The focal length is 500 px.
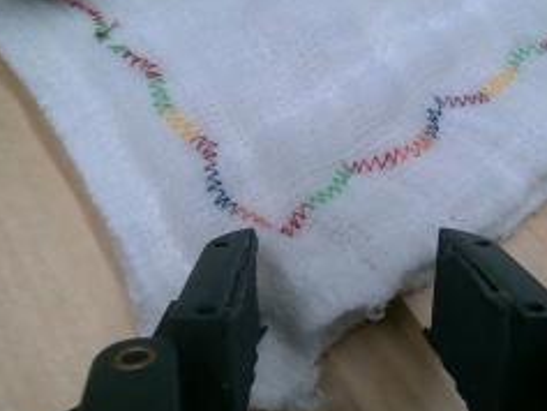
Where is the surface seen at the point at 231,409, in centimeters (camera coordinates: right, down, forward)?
(-0.6, 2.8, 6.7)

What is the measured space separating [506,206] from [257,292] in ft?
0.22

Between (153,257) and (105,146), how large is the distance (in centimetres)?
3.9

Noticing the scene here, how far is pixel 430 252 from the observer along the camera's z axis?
9.9 centimetres

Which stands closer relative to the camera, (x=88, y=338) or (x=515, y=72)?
(x=88, y=338)

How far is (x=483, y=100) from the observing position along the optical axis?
0.14m

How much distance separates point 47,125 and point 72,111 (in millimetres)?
13

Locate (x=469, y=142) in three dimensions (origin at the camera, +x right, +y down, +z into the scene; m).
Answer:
(0.052, -0.017, 0.130)

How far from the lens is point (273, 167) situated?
111 mm

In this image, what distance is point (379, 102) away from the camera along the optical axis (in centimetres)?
13.5

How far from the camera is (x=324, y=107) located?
130 millimetres

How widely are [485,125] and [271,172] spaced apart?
0.06m

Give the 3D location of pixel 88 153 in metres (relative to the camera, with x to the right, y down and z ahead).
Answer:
(-0.046, -0.013, 0.131)

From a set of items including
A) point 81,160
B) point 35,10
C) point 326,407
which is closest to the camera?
point 326,407

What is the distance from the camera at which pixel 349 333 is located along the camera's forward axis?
0.362 feet

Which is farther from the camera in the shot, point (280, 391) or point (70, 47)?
point (70, 47)

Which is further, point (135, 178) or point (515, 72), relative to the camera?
point (515, 72)

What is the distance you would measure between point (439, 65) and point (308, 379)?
3.74 inches

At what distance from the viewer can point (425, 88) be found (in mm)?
140

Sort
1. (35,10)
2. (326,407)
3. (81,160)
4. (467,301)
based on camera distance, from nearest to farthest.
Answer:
(467,301)
(326,407)
(81,160)
(35,10)

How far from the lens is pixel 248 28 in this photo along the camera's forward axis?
14.7 centimetres

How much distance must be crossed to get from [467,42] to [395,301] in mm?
83

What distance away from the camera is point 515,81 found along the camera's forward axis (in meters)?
0.14
